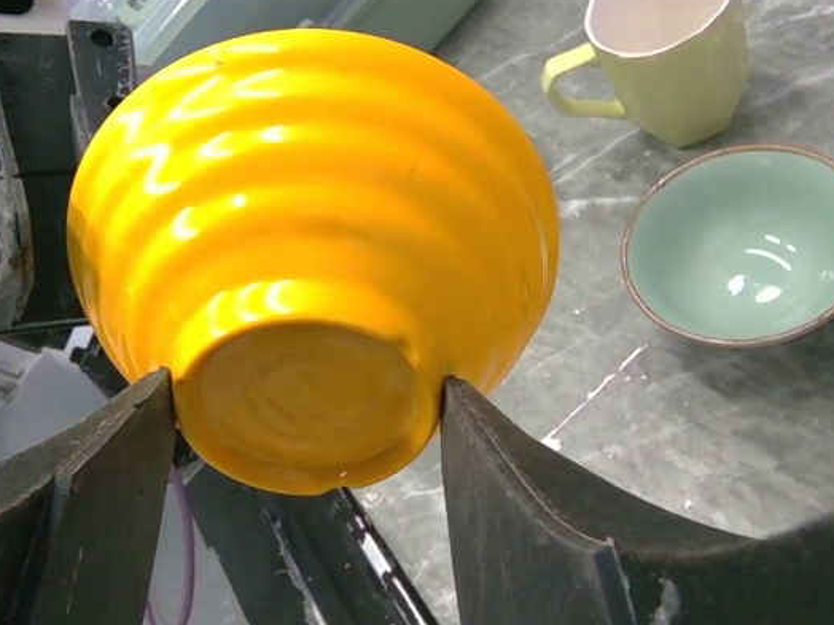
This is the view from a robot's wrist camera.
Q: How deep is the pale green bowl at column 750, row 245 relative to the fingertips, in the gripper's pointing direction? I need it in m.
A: 0.199 m
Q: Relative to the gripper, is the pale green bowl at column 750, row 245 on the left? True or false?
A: false
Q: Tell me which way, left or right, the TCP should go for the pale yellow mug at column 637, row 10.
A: right
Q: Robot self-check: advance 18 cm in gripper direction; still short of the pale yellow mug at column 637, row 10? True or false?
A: true
